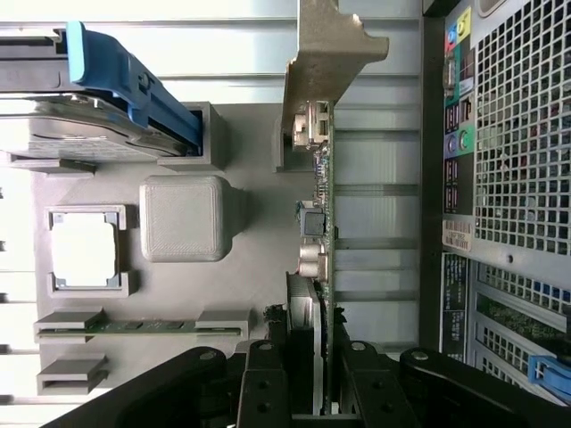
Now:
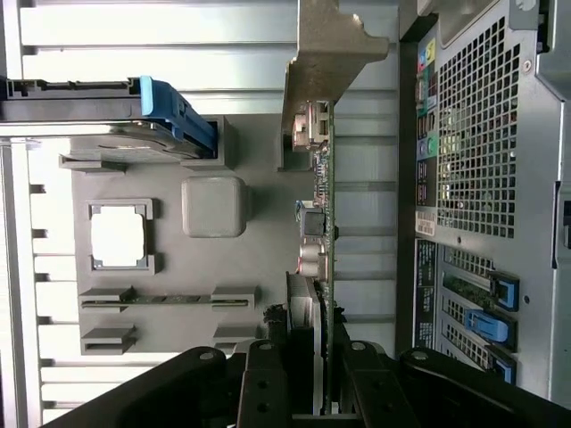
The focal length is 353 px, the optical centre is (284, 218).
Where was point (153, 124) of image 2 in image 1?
[96, 100]
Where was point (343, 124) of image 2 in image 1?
[353, 116]
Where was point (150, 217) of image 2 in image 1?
[123, 226]
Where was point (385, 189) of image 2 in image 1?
[405, 193]
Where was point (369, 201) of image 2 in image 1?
[386, 208]
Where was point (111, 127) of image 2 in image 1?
[37, 104]
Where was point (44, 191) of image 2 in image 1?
[1, 195]
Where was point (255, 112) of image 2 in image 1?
[251, 102]
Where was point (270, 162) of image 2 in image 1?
[268, 161]
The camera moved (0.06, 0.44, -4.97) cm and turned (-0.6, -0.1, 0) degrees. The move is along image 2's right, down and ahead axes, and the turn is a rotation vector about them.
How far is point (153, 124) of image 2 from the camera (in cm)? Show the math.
In image 1: (96, 100)
Lens distortion: small
With the camera's turn undone = (96, 100) rotated by (0.6, 0.1, 0) degrees = (96, 96)
Shift in x = 96 - 153 = -57 px
Pixels from centre = 96 - 284 = -188 px
Depth = (focal length · move right - pixels from centre · move ahead) / shift = (353 · 0.06 - (-188) · (-4.97)) / (-57) = (21.18 - 934.36) / (-57) = -913.18 / (-57) = 16.0 cm
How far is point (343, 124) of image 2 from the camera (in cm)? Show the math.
In image 1: (353, 116)
Lens distortion: small
With the camera's turn undone = (353, 116) rotated by (0.6, 0.1, 0) degrees = (354, 112)
Shift in y = 112 - 124 = -12 px
Pixels from centre = 112 - 218 = -106 px
Depth = (focal length · move down - pixels from centre · move ahead) / shift = (353 · 0.44 - (-106) · (-4.97)) / (-12) = (155.32 - 526.82) / (-12) = -371.5 / (-12) = 31.0 cm
